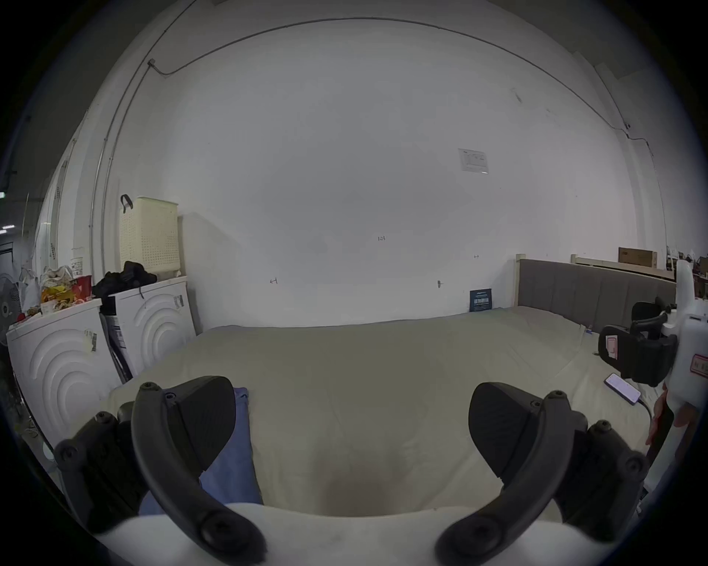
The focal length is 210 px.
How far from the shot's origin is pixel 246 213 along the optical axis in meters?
1.12

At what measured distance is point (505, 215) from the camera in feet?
3.73

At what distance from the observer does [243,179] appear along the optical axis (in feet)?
3.57

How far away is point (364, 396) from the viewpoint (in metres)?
0.52

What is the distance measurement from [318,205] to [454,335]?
3.222 feet

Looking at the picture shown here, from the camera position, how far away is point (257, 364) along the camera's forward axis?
70.9 cm

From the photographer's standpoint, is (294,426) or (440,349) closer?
(294,426)

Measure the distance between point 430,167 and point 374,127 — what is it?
1.404 feet

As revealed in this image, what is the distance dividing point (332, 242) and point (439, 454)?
1.07 metres

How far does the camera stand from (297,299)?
3.939 ft

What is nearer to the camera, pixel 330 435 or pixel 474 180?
pixel 330 435

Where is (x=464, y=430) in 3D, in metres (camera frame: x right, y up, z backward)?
(0.244, -0.328, -0.350)

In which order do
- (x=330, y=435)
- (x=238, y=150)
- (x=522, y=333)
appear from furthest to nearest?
(x=238, y=150), (x=522, y=333), (x=330, y=435)

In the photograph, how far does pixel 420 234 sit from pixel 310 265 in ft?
2.17

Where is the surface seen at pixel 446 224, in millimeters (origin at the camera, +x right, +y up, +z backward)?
(550, 356, -1147)

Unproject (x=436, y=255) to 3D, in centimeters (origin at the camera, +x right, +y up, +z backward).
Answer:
(48.6, 17.1, -117.2)

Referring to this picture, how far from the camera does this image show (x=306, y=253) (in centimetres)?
116.4

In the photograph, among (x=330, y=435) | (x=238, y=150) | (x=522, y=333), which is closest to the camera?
(x=330, y=435)

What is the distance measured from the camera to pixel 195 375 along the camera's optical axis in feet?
1.91

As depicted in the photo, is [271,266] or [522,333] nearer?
[522,333]

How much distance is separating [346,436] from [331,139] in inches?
54.87

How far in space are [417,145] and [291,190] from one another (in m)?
0.82

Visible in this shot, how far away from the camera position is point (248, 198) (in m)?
1.11
